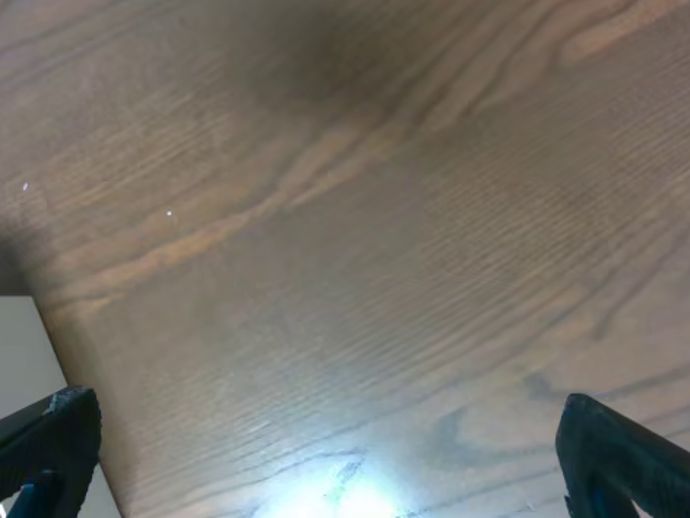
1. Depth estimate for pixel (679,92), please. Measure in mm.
340 millimetres.
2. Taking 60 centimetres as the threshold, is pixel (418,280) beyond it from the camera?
No.
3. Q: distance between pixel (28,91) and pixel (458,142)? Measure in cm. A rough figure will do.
35 centimetres.
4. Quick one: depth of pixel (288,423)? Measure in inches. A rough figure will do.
13 inches.
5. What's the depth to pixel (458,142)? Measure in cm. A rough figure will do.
35 centimetres.
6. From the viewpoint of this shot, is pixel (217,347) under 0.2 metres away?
No.
